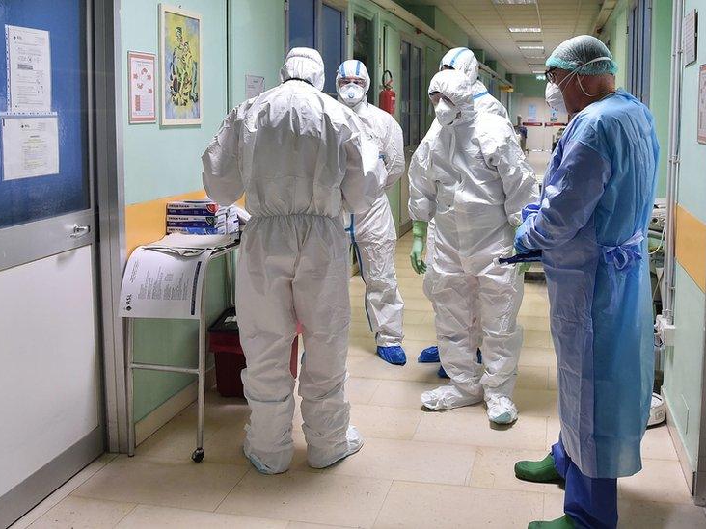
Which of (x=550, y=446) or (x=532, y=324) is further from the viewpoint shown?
(x=532, y=324)

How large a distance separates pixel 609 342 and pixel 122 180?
6.08 feet

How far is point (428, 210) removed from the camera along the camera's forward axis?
3808 millimetres

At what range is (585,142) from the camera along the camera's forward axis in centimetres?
227

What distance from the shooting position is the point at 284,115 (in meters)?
2.85

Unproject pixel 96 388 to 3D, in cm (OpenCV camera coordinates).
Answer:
(-98, 48, 319)

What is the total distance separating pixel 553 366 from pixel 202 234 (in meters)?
2.07

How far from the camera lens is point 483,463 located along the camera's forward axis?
317cm

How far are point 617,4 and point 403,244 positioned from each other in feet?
10.4

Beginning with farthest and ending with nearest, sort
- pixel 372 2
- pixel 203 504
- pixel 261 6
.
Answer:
pixel 372 2 → pixel 261 6 → pixel 203 504

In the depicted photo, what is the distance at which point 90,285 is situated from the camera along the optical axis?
10.1ft

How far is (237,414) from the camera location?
371 centimetres

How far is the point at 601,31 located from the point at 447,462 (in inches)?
327

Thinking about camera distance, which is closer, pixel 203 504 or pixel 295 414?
pixel 203 504

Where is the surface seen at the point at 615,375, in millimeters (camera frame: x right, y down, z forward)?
(774, 327, 2394)

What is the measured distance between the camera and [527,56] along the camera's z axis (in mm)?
18295

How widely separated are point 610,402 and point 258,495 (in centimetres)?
129

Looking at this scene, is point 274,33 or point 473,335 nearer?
point 473,335

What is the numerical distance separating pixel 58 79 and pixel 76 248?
1.93 feet

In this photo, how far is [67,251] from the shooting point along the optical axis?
293cm

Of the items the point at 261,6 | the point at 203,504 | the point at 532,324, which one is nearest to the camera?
the point at 203,504

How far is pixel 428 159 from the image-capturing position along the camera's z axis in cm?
373

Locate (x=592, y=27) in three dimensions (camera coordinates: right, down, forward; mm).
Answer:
(3475, -3440, 11799)
